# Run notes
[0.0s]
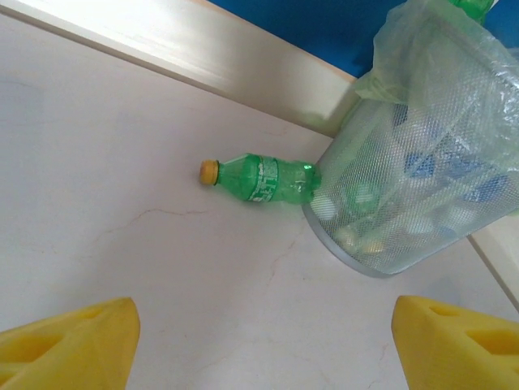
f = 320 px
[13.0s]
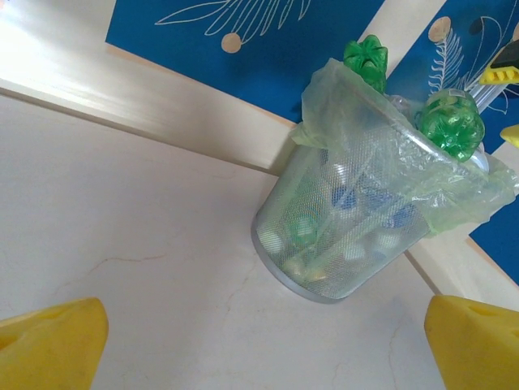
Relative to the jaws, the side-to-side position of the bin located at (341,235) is 104 millimeters right.
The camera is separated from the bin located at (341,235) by 425 millimeters.
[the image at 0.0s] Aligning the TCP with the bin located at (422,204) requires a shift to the right.
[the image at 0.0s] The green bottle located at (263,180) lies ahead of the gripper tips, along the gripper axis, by 297 millimeters.
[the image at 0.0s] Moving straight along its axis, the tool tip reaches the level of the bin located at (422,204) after 253 millimeters.
